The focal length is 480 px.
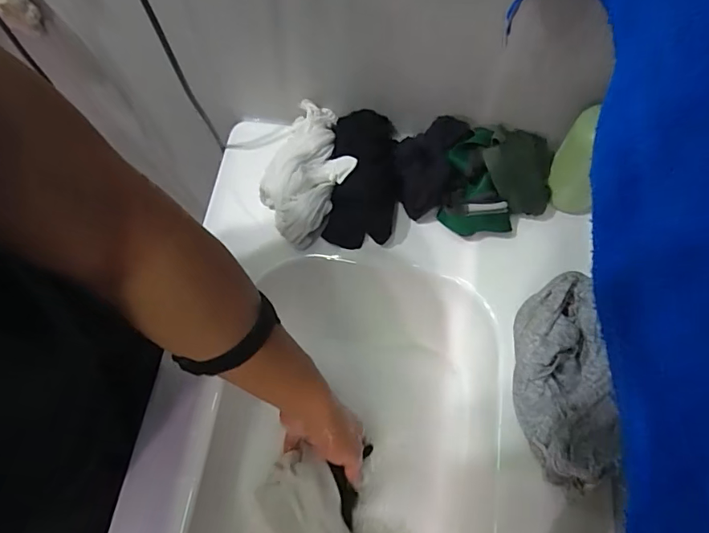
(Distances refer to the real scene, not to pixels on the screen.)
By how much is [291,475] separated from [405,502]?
13.7 cm

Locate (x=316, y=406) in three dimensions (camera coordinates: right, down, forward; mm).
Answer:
(-37, 139, 471)

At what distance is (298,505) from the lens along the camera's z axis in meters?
0.531

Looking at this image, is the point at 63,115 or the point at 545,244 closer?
the point at 63,115

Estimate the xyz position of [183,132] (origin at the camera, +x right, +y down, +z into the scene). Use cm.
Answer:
(-25.3, -19.8, 72.6)

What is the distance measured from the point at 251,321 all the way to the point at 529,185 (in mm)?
367

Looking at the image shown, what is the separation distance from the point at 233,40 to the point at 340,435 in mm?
456

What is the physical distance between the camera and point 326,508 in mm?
542

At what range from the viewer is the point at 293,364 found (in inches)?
18.37

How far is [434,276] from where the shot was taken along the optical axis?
0.584 meters

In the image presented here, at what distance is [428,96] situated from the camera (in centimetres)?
59.1

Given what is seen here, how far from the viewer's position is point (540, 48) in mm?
500

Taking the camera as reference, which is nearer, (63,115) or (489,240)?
(63,115)

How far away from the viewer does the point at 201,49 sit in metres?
0.576

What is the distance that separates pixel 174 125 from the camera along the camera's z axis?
0.717 metres

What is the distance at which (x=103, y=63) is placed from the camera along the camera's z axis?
630mm

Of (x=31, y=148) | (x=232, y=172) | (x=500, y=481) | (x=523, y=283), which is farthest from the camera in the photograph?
(x=232, y=172)

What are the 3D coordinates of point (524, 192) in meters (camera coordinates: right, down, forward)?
(0.207, -0.089, 0.573)

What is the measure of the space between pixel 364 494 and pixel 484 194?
1.268 ft

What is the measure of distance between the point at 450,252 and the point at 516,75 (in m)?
0.216

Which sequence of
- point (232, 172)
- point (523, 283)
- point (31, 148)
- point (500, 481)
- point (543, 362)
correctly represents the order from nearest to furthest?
point (31, 148), point (543, 362), point (500, 481), point (523, 283), point (232, 172)

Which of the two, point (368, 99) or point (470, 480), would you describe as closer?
point (470, 480)

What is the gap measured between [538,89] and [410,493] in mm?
494
